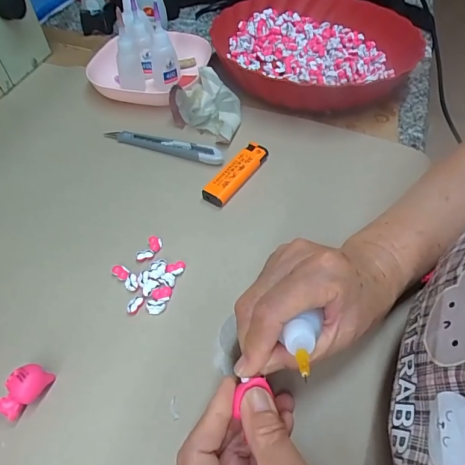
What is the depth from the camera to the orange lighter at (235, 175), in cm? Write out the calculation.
Opposite edges: (207, 201), (263, 147)
Actual size across the view ≈ 7.5 cm
Size in pixels = √((263 − 207)² + (201 − 147)²) = 78 px
Focal length ≈ 360 px
Depth = focal length × actual size / size in pixels = 360 × 7.5 / 78 = 34.6 cm
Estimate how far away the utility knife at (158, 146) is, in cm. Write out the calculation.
Opposite edges: (104, 136), (223, 157)
Actual size across the view ≈ 12.6 cm
Size in pixels = √((223 − 104)² + (157 − 136)²) = 121 px
Depth = focal length × actual size / size in pixels = 360 × 12.6 / 121 = 37.5 cm
